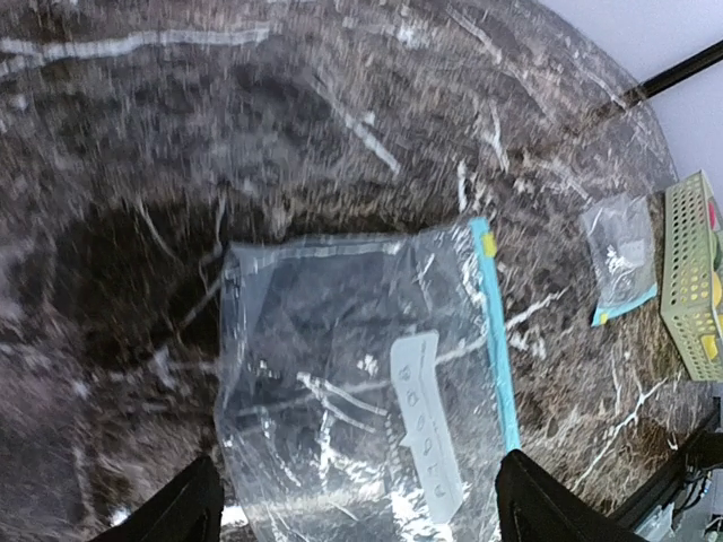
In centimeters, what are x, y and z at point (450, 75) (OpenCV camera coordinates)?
(8.4, -16.9, 29.5)

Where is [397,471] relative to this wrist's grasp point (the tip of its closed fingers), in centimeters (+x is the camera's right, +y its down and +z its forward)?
(2.3, 5.8, 10.7)

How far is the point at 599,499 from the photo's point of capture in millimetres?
280

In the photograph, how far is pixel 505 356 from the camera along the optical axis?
0.248 meters

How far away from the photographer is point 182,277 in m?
0.176

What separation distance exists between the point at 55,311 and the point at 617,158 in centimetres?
59.8

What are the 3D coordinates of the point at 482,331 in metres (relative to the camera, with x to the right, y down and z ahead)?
(0.088, 0.039, 0.248)

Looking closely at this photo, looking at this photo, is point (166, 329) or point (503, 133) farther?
point (503, 133)

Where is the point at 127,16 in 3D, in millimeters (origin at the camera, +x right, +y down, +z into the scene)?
(-147, -168, 185)

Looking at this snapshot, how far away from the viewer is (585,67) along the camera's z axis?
0.461 metres

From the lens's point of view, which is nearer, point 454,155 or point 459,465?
point 459,465

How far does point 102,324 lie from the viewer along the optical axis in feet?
0.506

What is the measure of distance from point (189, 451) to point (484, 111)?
12.91 inches

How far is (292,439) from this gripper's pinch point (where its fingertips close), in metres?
0.099

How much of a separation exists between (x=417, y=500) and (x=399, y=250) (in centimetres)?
15.0

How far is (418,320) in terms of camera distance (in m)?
0.225

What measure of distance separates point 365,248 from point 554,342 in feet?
0.597

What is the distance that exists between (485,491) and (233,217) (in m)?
0.235

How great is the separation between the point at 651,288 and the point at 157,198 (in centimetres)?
51.8

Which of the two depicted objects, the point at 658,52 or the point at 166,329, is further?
the point at 658,52

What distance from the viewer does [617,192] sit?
0.399 m

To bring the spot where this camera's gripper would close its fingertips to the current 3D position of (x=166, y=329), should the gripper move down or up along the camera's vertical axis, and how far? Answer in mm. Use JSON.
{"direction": "up", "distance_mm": 28}

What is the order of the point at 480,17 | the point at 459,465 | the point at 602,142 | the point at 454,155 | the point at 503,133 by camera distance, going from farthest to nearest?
1. the point at 602,142
2. the point at 480,17
3. the point at 503,133
4. the point at 454,155
5. the point at 459,465

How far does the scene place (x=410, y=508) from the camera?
197 millimetres

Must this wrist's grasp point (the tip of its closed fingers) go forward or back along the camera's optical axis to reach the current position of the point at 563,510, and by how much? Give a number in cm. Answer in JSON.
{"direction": "back", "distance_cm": 3.3}

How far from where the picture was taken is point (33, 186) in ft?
0.486

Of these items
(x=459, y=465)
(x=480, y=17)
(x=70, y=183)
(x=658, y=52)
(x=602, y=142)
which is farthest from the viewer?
(x=658, y=52)
